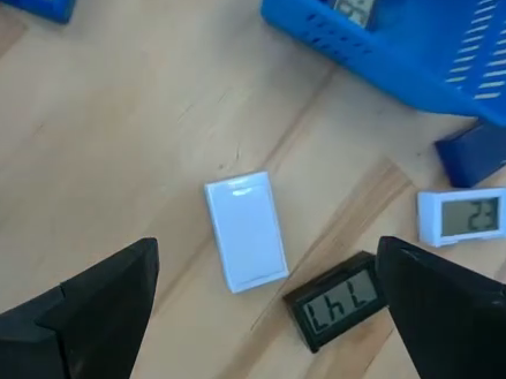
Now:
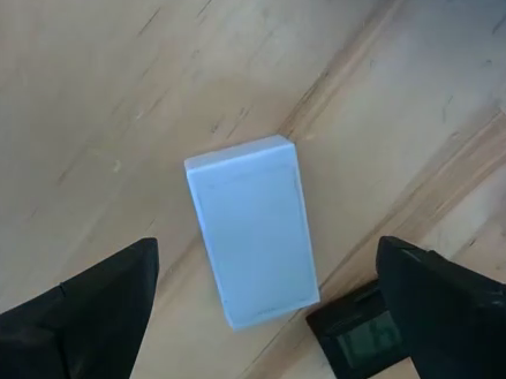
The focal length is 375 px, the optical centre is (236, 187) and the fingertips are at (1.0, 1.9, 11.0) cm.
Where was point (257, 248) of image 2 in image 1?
[248, 233]
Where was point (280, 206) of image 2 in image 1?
[261, 208]
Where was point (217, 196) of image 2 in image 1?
[224, 200]
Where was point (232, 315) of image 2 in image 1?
[233, 282]
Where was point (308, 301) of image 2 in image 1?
[282, 272]
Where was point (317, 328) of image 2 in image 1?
[290, 301]
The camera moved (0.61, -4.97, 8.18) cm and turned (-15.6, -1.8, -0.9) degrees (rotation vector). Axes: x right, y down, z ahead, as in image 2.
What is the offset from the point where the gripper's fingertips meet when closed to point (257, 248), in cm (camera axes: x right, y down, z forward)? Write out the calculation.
In image 1: (248, 233)
Lens distortion: small
Without the rotation = (248, 233) rotated by (15.6, 1.8, 0.9) degrees = (260, 131)
Shift in y = 131 - 248 = -117 px
Pixels from centre = 131 - 187 = -56 px
Depth = (focal length * move down - pixels from centre * move ahead) / shift = (375 * (-4.97) - (-56) * 8.18) / (-117) = (-1863.75 - (-458.08)) / (-117) = -1405.67 / (-117) = 12.0 cm
Right of the camera = (x - centre x) * depth / focal length = (257 - 236) * 12.0 / 375 = 0.7 cm
Down from the camera = (y - centre y) * depth / focal length = (248 - 187) * 12.0 / 375 = 2.0 cm
From the fingertips = (right, down, depth) - fingertips = (0.7, 2.0, 12.0) - (1.0, 1.9, 11.0) = (-0.3, 0.1, 1.0) cm
Is that point where the fingertips would close? maybe
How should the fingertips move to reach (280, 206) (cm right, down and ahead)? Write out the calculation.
In image 1: (261, 208)
Lens distortion: small
Without the rotation = (261, 208) rotated by (15.6, 1.8, 0.9) degrees = (274, 105)
Shift in y = 105 - 206 = -101 px
Pixels from centre = 105 - 187 = -82 px
Depth = (focal length * move down - pixels from centre * move ahead) / shift = (375 * (-4.97) - (-82) * 8.18) / (-101) = (-1863.75 - (-670.76)) / (-101) = -1192.99 / (-101) = 11.8 cm
Right of the camera = (x - centre x) * depth / focal length = (280 - 236) * 11.8 / 375 = 1.4 cm
Down from the camera = (y - centre y) * depth / focal length = (206 - 187) * 11.8 / 375 = 0.6 cm
From the fingertips = (right, down, depth) - fingertips = (1.4, 0.6, 11.8) - (1.0, 1.9, 11.0) = (0.4, -1.3, 0.8) cm
Is that point where the fingertips would close? maybe
